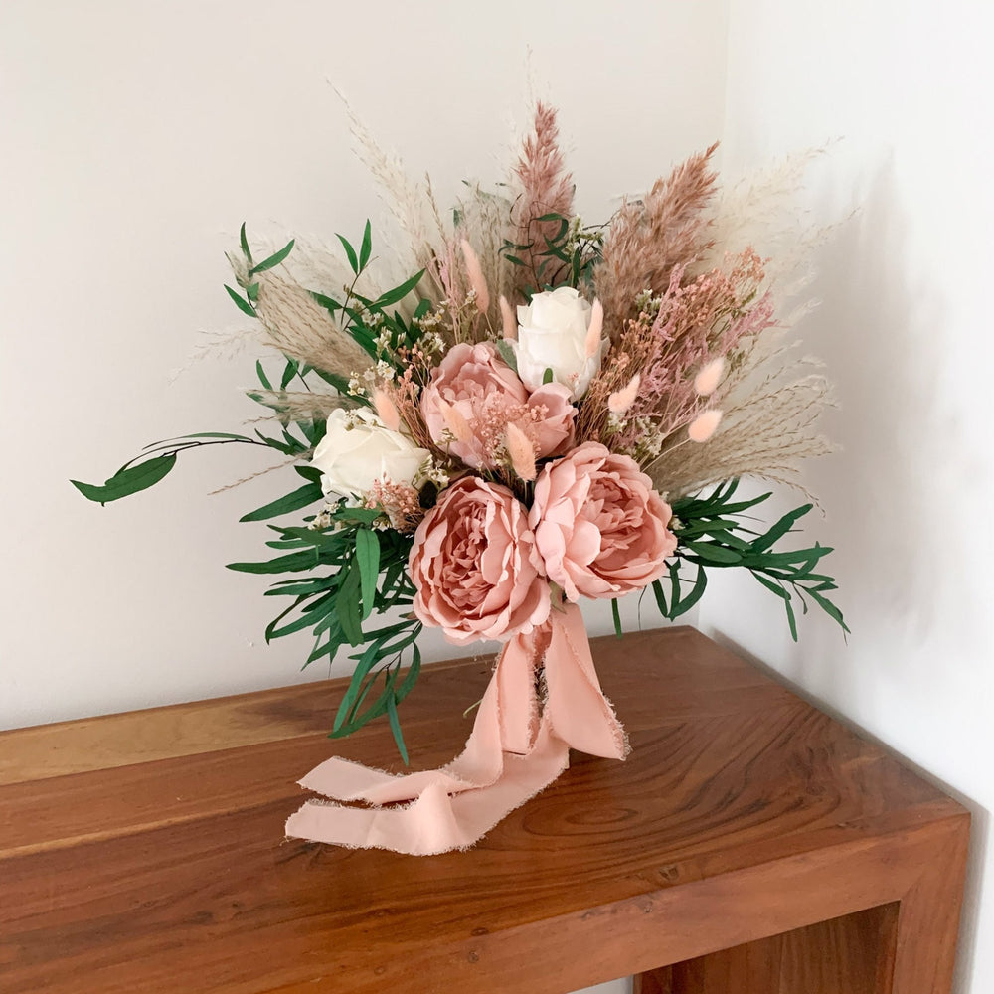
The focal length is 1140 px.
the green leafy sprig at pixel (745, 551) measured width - 0.105 meters
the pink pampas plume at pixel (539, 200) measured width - 0.038 meters
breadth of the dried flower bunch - 0.471 meters
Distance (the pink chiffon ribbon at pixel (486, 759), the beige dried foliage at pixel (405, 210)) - 0.389 meters
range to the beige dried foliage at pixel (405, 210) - 0.784 meters
